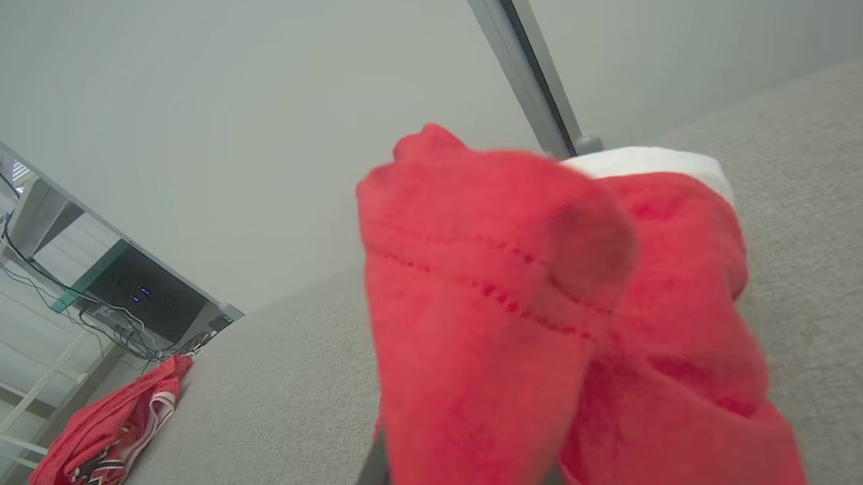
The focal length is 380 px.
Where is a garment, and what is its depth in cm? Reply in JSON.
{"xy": [84, 467], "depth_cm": 33.6}
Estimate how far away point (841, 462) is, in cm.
10.3
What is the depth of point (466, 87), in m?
0.56
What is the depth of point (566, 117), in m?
0.56
